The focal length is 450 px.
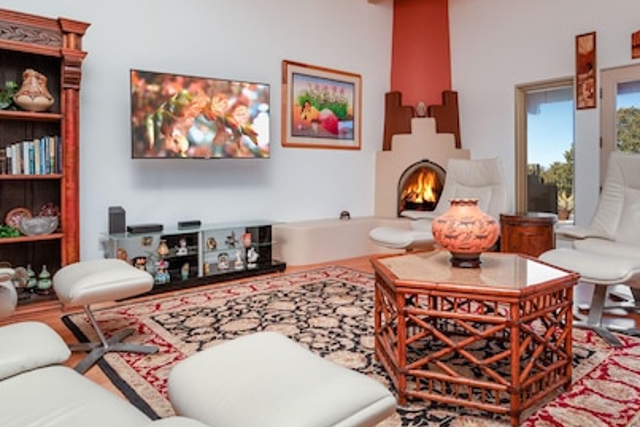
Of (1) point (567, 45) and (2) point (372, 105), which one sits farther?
(2) point (372, 105)

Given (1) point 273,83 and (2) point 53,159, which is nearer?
(2) point 53,159

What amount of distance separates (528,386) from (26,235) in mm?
3147

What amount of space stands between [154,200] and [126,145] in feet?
1.70

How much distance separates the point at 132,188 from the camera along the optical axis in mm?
3830

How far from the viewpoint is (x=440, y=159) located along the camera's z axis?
16.5ft

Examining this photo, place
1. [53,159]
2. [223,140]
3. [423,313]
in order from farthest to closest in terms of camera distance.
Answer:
[223,140] > [53,159] > [423,313]

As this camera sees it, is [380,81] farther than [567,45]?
Yes

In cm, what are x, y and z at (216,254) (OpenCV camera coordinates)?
(-88, 34, 401)

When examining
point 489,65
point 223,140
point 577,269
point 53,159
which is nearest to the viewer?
point 577,269

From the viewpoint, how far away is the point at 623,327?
101 inches

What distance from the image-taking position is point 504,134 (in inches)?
191

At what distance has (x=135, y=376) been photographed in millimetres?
2153

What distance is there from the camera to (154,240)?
12.1 feet

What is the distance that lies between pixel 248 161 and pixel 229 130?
0.50 metres

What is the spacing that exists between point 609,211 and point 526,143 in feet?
6.21

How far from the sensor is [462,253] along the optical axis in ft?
6.81

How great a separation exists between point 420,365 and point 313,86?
363cm

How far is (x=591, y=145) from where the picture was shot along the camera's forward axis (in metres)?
4.14

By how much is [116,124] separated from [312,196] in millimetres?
2047

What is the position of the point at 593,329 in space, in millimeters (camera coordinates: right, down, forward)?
(1564, 654, 2516)

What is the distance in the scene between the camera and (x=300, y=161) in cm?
480

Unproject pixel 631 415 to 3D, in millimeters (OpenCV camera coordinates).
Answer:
(1177, 754, 1682)
